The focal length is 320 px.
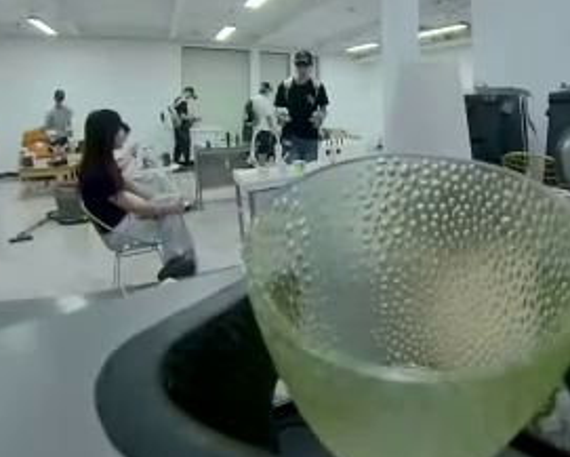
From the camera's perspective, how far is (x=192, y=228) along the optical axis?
3522 mm

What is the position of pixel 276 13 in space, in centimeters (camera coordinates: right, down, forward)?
(-34.6, -323.1, 432.5)

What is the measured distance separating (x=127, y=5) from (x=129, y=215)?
3.745m

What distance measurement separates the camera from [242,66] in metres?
5.730

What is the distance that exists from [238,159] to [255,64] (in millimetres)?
2658

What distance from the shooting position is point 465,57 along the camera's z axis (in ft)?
14.400

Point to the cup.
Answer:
[425, 312]

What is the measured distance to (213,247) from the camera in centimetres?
304.5

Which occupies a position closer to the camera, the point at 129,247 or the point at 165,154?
the point at 129,247

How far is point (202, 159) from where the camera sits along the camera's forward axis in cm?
397.4

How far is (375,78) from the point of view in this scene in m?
5.662

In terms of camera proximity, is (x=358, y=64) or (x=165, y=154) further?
(x=358, y=64)

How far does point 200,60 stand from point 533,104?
5569 mm

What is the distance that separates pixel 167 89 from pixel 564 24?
6.091 metres

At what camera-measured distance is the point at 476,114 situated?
170.4 cm

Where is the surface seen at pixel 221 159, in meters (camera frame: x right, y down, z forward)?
(-0.792, -0.813, 4.040)

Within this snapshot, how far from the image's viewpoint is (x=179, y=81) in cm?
562.2

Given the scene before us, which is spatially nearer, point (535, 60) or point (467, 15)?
point (535, 60)
